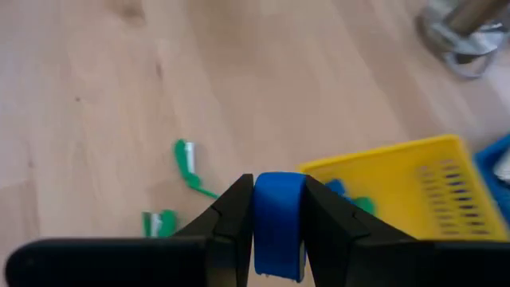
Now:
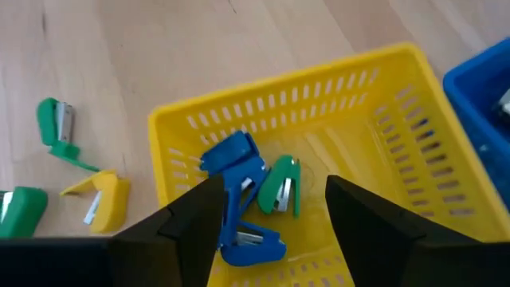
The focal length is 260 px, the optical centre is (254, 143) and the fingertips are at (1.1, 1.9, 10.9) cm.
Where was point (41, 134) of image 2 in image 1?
[179, 168]
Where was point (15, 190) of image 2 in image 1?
[163, 213]
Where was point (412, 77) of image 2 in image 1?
[452, 154]
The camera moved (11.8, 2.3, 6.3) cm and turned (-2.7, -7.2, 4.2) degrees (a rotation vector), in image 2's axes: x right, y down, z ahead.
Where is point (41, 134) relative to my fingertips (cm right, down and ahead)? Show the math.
Same point in image 1: (179, 168)
Lens distortion: small
Corrected for the turn = (179, 168) rotated by (2.7, 7.2, -4.2) degrees = (215, 159)
Parallax in x = 215 - 41 = 174 px
Pixels from centre = 215 - 254 = -39 px
Depth = (focal length · move right - pixels from centre · move ahead) / parallax = (260 · 11.8 - (-39) · 6.3) / 174 = (3068 - (-245.7)) / 174 = 3313.7 / 174 = 19.0 cm
Right of the camera ≈ -15.7 cm
Down from the camera ≈ -0.7 cm
Offset = (right, down, depth) - fingertips = (-15.7, -0.7, 19.0) - (1.1, 1.9, 10.9) = (-16.8, -2.6, 8.1) cm
Between the fingers? no
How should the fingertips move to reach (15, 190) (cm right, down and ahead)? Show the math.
Same point in image 1: (163, 213)
Lens distortion: small
Corrected for the turn = (163, 213) rotated by (2.7, 7.2, -4.2) degrees = (204, 203)
Parallax in x = 204 - 15 = 189 px
Pixels from centre = 204 - 254 = -50 px
Depth = (focal length · move right - pixels from centre · move ahead) / parallax = (260 · 11.8 - (-50) · 6.3) / 189 = (3068 - (-315)) / 189 = 3383 / 189 = 17.9 cm
Right of the camera ≈ -16.6 cm
Down from the camera ≈ 3.3 cm
Offset = (right, down, depth) - fingertips = (-16.6, 3.3, 17.9) - (1.1, 1.9, 10.9) = (-17.7, 1.4, 7.0) cm
Between the fingers? no
